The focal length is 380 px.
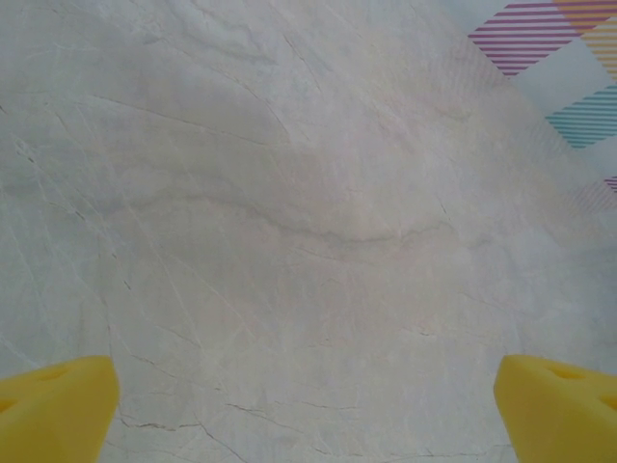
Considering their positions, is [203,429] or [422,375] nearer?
[203,429]

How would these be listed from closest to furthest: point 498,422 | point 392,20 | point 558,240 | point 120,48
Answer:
point 120,48 < point 498,422 < point 392,20 < point 558,240

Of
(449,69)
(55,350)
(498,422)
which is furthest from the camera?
(449,69)

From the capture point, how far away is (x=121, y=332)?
6.84 inches

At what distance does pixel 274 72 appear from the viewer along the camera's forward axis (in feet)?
0.872

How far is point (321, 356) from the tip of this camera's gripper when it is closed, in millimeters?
141

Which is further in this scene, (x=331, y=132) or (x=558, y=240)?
(x=558, y=240)

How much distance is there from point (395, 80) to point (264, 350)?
0.874 ft

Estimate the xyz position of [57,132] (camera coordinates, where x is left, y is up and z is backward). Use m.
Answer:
(0.118, 0.048, -0.180)

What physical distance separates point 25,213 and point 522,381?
0.194m

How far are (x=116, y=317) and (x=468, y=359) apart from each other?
259 mm

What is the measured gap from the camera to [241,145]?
0.235 meters

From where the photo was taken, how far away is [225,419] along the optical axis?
0.188m

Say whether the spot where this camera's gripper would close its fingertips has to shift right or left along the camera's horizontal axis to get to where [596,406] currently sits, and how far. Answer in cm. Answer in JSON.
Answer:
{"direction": "right", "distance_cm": 5.0}

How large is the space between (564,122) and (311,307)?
1.684 ft

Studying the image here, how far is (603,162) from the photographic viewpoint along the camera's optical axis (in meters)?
0.572

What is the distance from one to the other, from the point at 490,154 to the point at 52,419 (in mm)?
433

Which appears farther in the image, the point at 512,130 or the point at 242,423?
the point at 512,130

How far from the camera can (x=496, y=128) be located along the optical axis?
0.427 m

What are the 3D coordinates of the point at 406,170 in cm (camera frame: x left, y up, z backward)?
(-8.7, 5.3, -31.9)

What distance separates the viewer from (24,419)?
0.207 ft

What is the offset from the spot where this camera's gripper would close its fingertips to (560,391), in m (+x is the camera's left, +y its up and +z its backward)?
(-0.049, 0.005, 0.021)

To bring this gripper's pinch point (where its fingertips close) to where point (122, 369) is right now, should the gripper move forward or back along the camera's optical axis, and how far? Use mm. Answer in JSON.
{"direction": "forward", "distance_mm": 77}

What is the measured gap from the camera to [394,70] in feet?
1.139

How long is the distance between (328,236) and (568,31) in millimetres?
411

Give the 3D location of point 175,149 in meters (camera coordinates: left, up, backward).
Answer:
(0.071, 0.046, -0.211)

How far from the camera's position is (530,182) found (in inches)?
17.33
